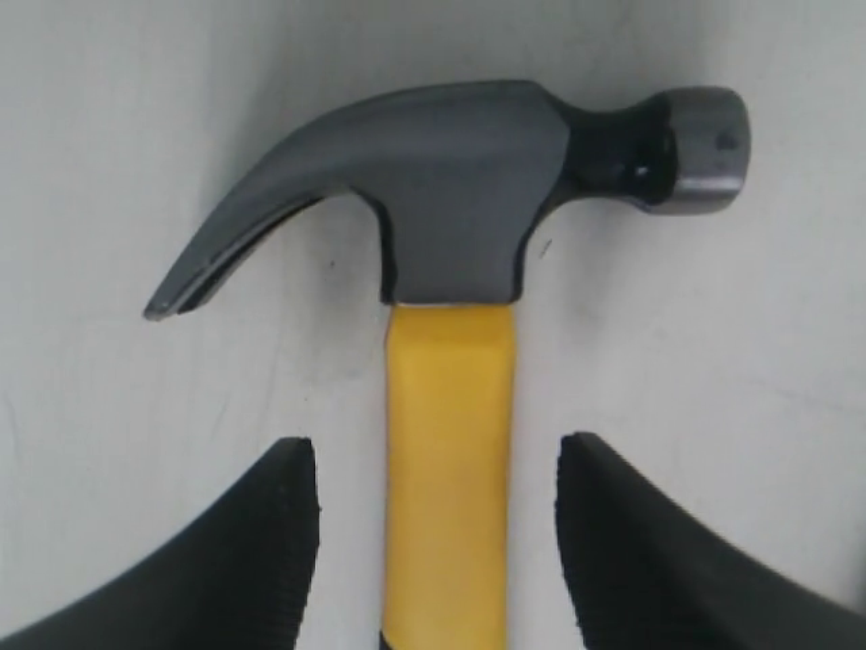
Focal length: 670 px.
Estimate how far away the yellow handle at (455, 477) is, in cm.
12.7
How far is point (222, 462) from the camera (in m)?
0.142
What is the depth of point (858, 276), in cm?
14.1
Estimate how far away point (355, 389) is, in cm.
14.1
